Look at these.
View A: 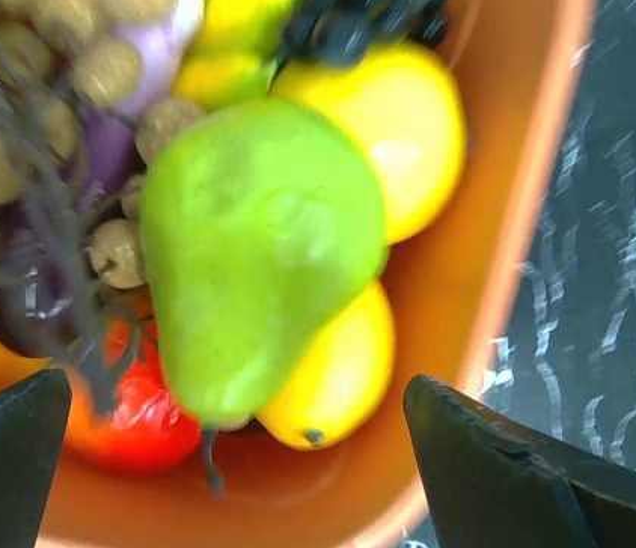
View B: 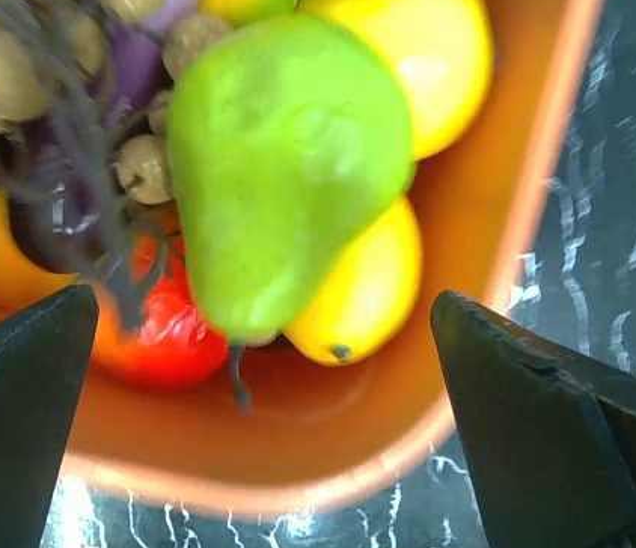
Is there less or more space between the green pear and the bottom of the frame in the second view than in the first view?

More

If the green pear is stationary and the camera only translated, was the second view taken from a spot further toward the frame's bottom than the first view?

Yes

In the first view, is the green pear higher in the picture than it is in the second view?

No

